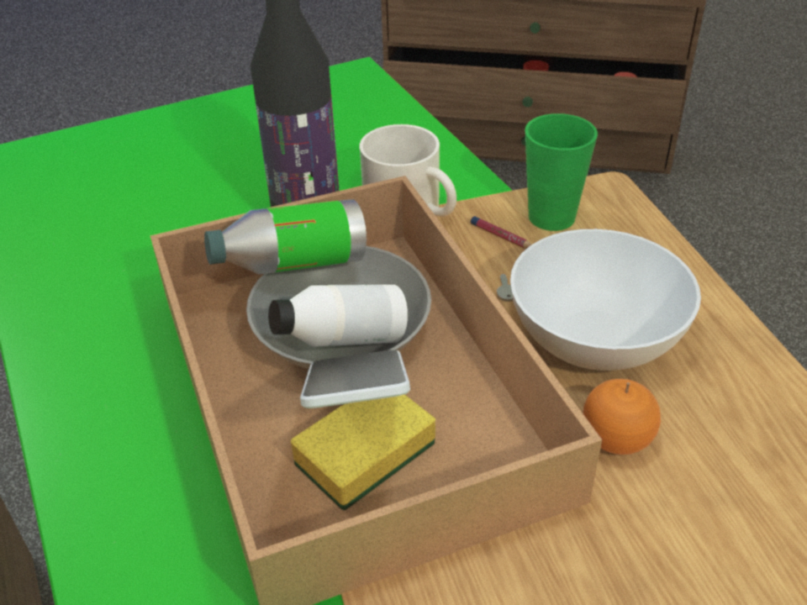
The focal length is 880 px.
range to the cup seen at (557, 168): 89 centimeters
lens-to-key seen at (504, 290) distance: 87 centimeters
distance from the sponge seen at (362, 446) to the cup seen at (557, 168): 37 centimeters
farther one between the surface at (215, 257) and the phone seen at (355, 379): the surface at (215, 257)
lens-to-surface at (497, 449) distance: 72 centimeters
